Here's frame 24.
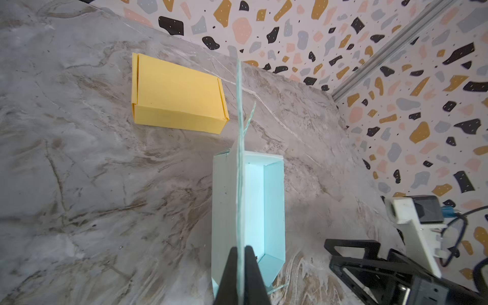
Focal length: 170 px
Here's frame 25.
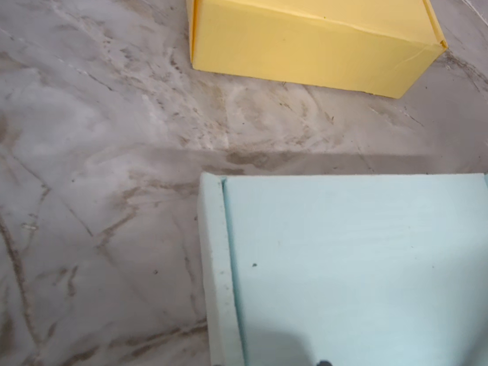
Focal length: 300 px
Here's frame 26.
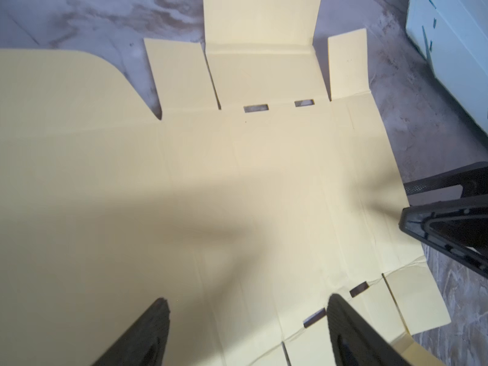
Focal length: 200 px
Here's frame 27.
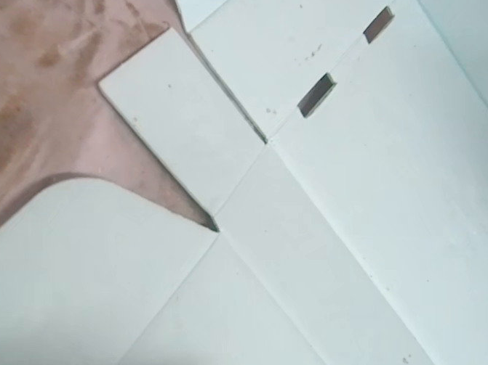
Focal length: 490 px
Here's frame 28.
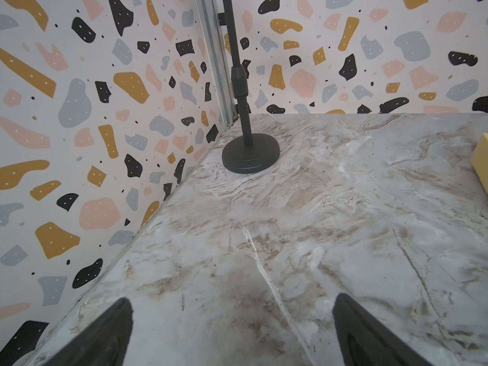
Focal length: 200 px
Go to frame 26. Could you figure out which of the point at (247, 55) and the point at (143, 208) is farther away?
The point at (247, 55).
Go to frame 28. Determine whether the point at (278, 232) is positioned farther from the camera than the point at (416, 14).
Nope.
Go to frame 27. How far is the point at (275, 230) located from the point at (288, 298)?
1.9 cm.
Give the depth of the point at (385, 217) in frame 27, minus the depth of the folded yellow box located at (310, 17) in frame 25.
2.8 cm.
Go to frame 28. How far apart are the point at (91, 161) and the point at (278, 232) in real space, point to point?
29.4 cm.
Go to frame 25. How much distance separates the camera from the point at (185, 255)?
13.6 cm.
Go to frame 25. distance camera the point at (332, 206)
11.7 cm.
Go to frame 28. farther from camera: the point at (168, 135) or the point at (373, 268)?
The point at (168, 135).
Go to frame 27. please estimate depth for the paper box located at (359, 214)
17.4 cm.
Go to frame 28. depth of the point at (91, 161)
30.0 cm.
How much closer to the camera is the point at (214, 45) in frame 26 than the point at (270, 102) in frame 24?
33.2 cm.
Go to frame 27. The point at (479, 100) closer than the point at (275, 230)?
Nope.
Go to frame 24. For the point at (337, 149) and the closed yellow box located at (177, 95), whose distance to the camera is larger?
The point at (337, 149).
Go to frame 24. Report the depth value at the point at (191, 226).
25.2 cm.
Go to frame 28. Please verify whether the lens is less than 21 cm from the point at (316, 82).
Nope.
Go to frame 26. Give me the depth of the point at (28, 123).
10.3 cm.
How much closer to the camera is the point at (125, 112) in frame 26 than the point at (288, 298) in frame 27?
2.4 cm.
